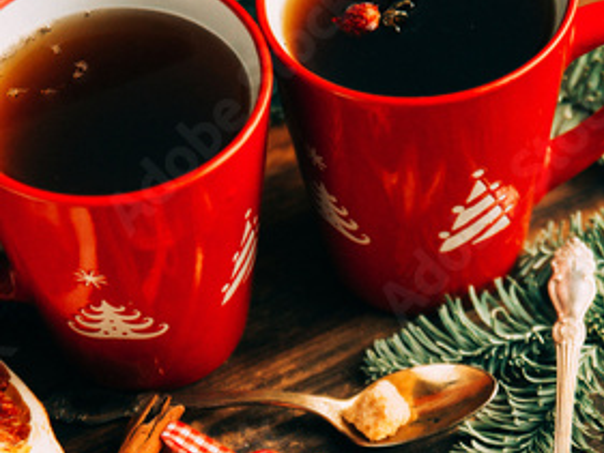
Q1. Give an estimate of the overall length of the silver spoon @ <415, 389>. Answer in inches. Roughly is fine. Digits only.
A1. 5

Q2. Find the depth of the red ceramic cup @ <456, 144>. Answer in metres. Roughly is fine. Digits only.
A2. 0.42

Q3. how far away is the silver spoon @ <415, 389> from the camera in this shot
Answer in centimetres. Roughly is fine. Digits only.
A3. 45

